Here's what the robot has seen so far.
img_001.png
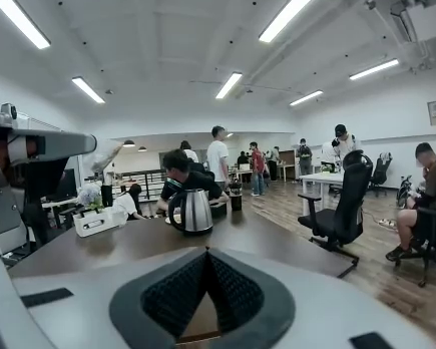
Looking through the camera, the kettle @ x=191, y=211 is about 0.7 metres away.
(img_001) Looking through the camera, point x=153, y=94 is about 4.2 metres away.
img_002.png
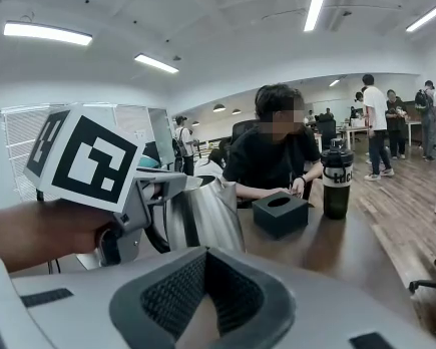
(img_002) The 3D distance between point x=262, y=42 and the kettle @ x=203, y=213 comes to 4.7 metres.
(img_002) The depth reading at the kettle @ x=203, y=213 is 0.2 metres.
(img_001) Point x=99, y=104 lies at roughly 3.7 metres from the camera.
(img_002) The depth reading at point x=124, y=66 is 3.0 metres.
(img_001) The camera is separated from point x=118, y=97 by 3.9 metres.
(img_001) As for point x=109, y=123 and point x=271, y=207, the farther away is point x=109, y=123.
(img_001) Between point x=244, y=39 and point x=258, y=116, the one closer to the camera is point x=244, y=39.
